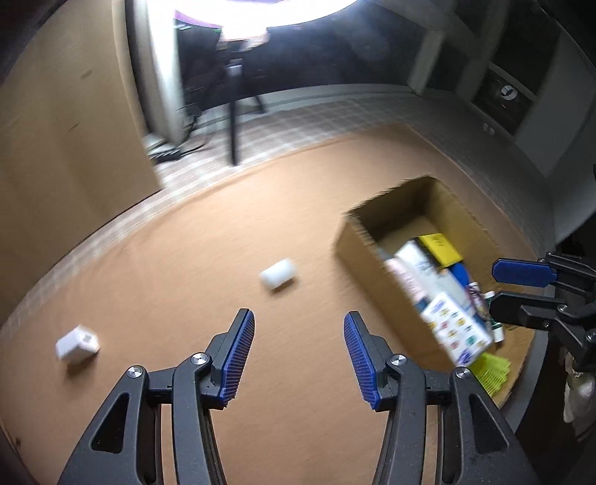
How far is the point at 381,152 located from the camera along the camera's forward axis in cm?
37.6

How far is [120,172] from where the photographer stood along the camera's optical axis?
22.2 cm

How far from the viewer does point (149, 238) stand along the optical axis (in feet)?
0.789

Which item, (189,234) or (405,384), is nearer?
(405,384)

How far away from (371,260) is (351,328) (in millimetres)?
104

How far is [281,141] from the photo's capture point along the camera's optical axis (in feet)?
1.187

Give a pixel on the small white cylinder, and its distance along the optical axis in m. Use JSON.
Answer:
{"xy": [278, 273], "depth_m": 0.226}

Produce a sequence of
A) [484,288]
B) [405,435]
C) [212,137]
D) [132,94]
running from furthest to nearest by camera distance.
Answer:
[212,137] > [484,288] > [132,94] > [405,435]

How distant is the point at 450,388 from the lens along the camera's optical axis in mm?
57

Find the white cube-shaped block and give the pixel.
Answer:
[77,343]

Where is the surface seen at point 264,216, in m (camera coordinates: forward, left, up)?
(0.273, 0.042, 0.046)

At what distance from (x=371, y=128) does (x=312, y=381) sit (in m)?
0.480

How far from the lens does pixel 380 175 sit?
33.9 cm

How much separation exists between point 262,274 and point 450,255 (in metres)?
0.235

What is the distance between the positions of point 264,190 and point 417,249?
0.204 metres

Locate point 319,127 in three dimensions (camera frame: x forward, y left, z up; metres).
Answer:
(0.404, -0.041, 0.251)

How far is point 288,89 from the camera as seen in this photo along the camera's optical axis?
44.7 centimetres

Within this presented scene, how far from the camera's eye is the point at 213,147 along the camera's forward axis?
342 mm

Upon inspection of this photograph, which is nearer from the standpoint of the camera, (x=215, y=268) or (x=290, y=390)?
(x=290, y=390)
